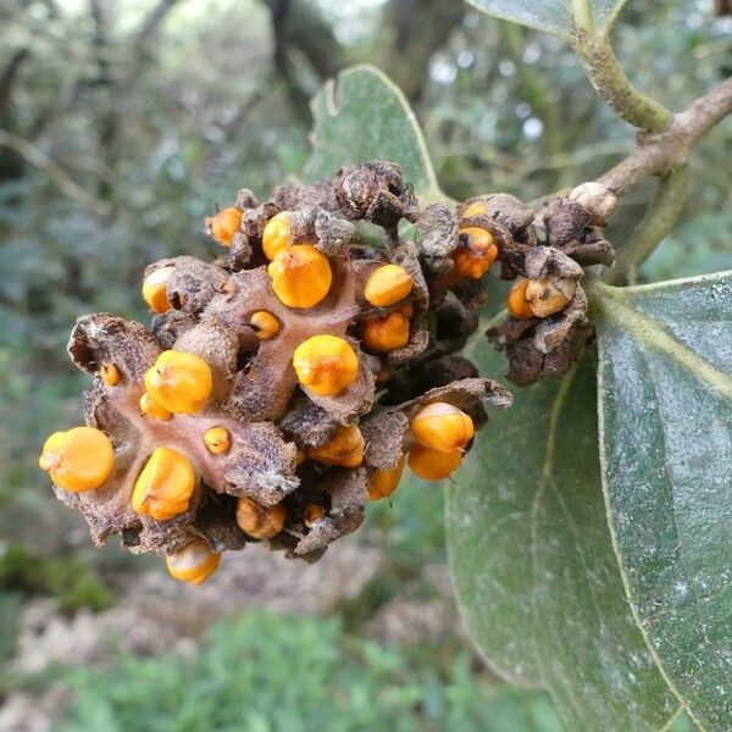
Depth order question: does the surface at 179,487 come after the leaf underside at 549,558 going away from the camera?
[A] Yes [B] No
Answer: B
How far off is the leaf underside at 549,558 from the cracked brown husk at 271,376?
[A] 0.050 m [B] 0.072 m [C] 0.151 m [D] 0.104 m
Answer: A
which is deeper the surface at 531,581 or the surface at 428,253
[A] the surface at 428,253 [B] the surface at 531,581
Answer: B
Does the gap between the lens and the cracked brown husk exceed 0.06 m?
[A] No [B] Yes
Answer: B
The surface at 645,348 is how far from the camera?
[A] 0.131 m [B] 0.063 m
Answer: A
